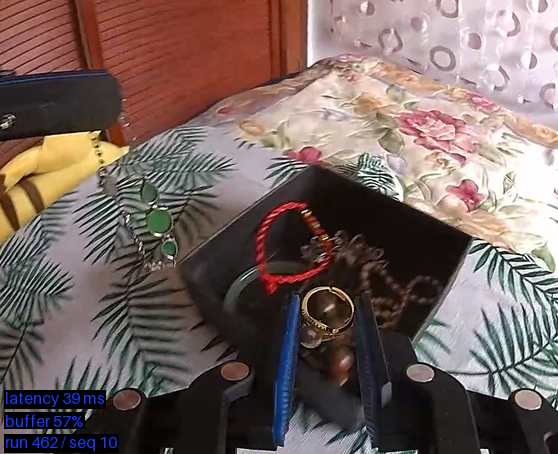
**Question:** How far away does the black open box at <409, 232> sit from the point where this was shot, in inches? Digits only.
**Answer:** 8.8

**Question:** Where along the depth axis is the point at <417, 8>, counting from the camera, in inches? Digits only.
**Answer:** 62.2

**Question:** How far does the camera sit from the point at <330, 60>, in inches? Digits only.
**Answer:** 51.0

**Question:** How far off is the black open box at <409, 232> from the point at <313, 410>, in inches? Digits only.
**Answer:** 5.1

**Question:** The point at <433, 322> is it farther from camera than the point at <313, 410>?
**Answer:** Yes.

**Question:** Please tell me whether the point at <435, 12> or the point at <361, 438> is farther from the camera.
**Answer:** point at <435, 12>

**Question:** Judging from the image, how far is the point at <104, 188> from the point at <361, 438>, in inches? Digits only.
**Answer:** 13.7

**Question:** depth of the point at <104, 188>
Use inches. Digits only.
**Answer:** 14.3

